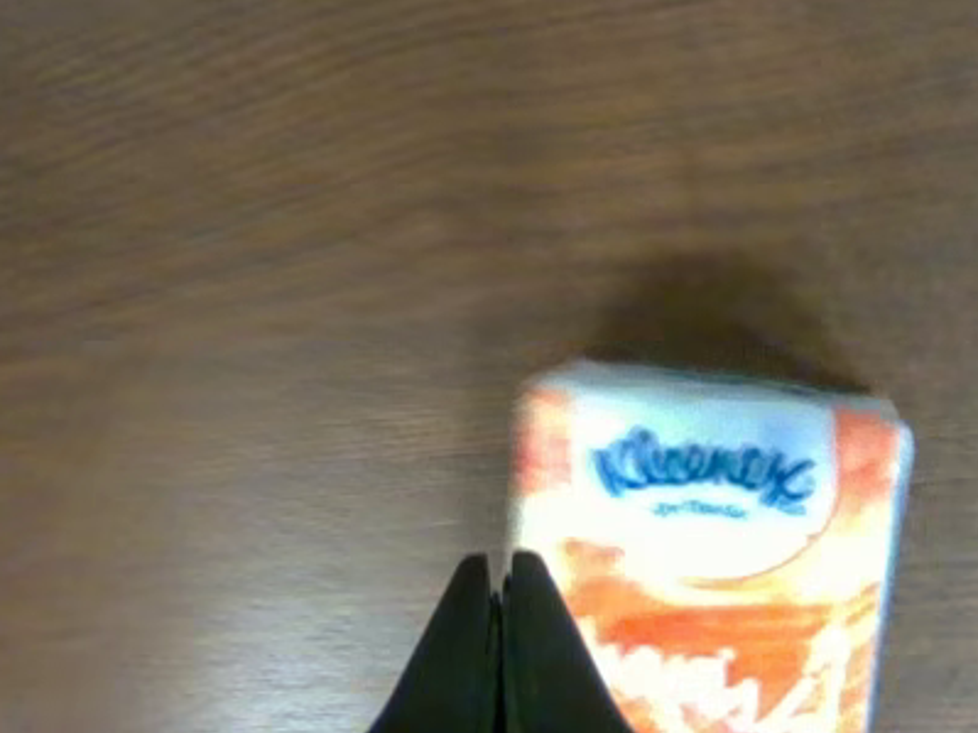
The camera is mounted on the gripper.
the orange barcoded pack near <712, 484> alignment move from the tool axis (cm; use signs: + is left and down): -3, +0
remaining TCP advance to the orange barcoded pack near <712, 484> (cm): 2
